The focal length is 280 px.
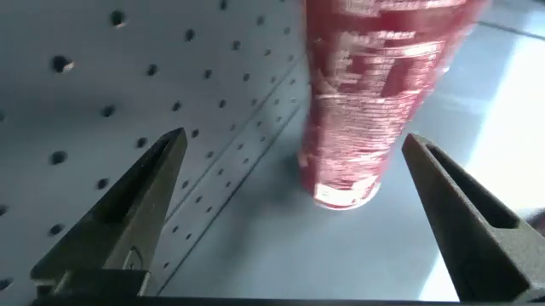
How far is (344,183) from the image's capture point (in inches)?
7.01

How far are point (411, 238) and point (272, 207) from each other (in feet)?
0.358

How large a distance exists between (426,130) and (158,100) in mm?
238

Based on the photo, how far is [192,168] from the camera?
174 mm

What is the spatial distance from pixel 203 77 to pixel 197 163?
0.056 meters

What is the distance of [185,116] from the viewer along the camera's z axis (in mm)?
147

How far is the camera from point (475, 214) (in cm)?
8.1

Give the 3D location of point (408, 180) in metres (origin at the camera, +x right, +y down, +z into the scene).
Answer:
(0.115, 0.021, 0.239)

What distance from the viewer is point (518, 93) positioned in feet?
0.914

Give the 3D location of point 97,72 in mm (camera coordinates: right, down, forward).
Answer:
(-63, -30, 100)

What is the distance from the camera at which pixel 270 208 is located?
0.232m

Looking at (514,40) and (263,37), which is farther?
(514,40)

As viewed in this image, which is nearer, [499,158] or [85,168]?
[85,168]

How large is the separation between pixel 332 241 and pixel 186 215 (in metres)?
0.110

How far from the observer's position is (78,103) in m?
0.099

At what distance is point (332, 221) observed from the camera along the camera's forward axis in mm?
223

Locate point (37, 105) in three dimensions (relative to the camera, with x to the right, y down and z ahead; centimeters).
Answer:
(-7.5, -1.6, 8.9)

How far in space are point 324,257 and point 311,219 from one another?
3.0cm

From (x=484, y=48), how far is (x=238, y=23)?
1.010 feet

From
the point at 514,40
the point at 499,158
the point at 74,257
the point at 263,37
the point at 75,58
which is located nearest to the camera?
the point at 74,257

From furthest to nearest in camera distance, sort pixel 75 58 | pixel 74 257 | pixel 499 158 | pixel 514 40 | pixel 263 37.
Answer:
pixel 514 40
pixel 499 158
pixel 263 37
pixel 75 58
pixel 74 257

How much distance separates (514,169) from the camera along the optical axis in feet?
0.776

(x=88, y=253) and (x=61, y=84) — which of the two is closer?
(x=88, y=253)
